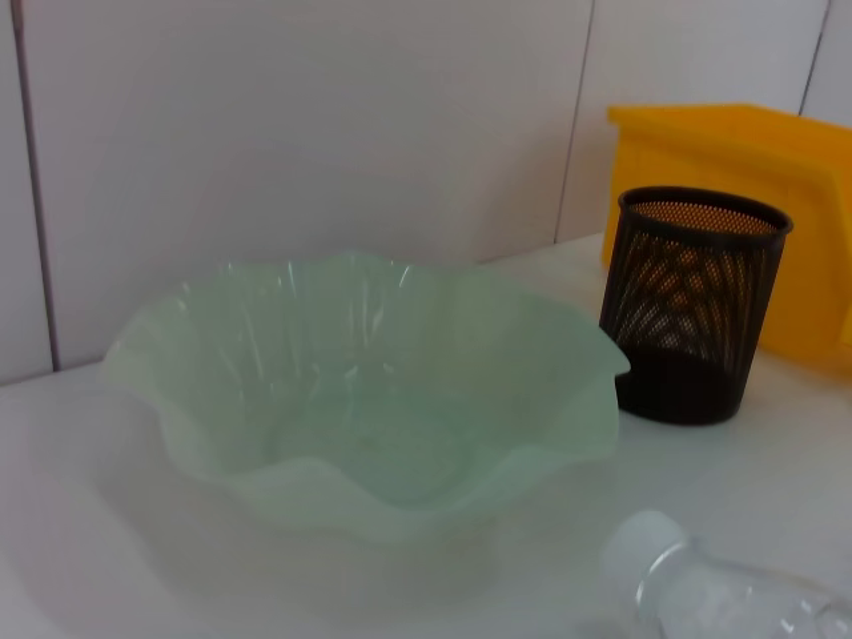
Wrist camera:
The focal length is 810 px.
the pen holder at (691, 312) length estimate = 12.6 cm
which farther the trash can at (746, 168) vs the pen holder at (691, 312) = the trash can
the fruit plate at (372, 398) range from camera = 41.0 cm
